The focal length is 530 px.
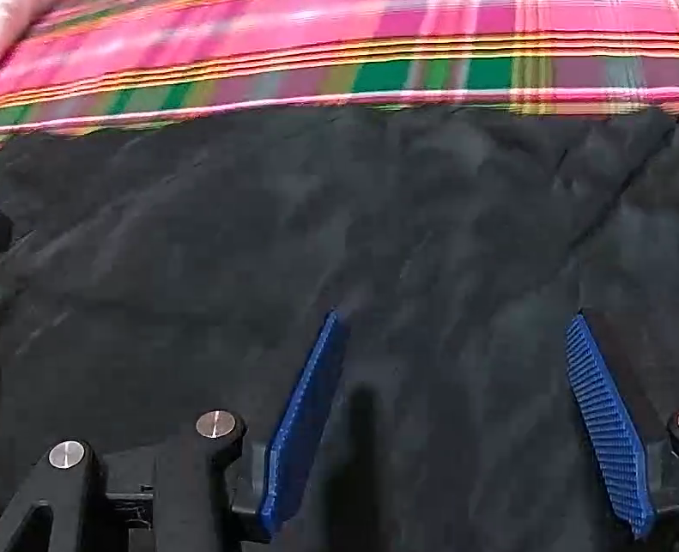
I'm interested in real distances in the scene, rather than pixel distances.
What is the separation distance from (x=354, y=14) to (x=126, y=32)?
0.33 m

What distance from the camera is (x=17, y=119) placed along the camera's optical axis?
554mm

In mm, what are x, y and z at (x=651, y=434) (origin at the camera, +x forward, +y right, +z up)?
(69, 46, -27)

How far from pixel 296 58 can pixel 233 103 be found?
0.219 feet

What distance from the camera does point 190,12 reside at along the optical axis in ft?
1.80

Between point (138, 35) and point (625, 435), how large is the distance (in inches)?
25.49

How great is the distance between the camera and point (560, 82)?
0.32m

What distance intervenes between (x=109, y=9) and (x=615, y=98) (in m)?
0.69

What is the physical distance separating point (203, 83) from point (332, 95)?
145mm

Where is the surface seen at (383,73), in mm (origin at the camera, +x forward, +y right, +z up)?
(377, 30, 152)

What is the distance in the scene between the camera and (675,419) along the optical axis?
0.225ft

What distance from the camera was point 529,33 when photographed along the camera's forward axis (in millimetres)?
355

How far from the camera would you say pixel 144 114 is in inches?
17.88

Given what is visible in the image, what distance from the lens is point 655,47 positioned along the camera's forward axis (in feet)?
1.01

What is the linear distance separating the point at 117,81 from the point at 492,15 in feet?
1.29

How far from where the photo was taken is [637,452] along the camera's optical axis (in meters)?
0.07

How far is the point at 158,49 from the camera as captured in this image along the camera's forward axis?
0.52 m

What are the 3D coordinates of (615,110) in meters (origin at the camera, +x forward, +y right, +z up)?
(0.293, 0.176, 0.104)
